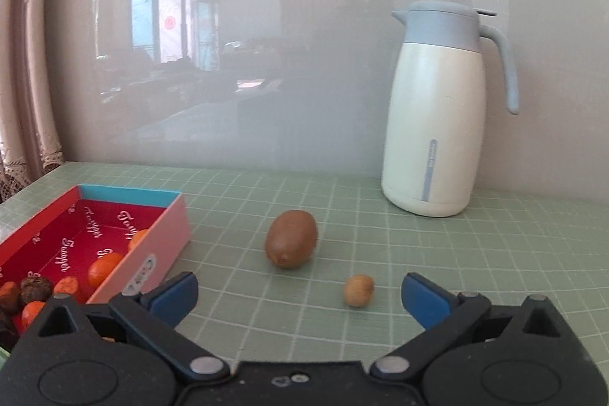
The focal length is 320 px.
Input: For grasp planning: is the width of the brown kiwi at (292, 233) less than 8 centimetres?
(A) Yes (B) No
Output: A
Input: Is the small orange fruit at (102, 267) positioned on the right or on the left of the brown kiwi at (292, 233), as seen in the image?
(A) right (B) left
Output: B
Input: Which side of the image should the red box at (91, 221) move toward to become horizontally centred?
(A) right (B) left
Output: A
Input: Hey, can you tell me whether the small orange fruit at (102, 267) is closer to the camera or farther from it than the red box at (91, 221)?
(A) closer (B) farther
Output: A
